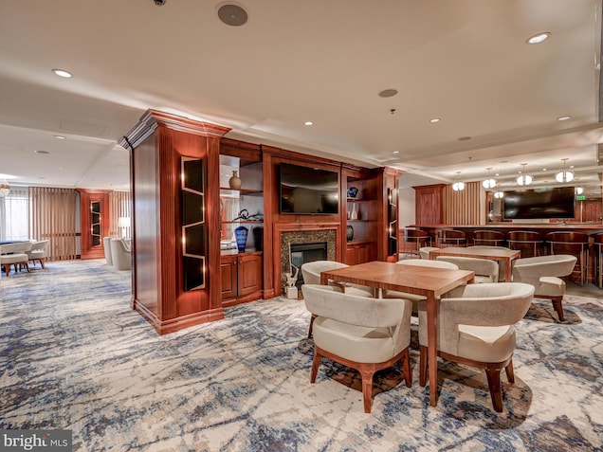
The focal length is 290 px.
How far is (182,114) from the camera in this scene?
3399 mm

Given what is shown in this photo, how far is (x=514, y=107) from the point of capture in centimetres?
355

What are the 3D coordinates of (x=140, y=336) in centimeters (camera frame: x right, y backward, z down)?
(-182, -332, 126)

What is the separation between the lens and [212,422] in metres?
1.89

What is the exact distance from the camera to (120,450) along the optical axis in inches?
65.0

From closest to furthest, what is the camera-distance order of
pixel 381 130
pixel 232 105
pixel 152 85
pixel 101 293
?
pixel 152 85, pixel 232 105, pixel 381 130, pixel 101 293

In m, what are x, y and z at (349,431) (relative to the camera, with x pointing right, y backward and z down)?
(0.29, -1.78, 1.25)

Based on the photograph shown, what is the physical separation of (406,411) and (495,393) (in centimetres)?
60

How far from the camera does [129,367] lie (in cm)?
263

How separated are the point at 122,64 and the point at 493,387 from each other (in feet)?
11.9

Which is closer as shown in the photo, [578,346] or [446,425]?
[446,425]

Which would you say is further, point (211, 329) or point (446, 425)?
point (211, 329)

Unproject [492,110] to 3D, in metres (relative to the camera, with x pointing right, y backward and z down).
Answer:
(2.38, -3.65, -1.44)

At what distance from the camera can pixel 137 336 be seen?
131 inches

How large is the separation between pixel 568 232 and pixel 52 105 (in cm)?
852

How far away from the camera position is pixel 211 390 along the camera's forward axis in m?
2.24

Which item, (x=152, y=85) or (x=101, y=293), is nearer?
(x=152, y=85)

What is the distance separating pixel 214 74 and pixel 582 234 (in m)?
7.09

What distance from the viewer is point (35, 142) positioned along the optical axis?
4.84 meters

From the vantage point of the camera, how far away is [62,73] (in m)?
2.47

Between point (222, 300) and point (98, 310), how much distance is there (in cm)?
182

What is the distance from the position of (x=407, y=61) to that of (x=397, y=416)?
274 cm

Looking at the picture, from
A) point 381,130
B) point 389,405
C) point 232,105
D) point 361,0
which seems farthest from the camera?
point 381,130
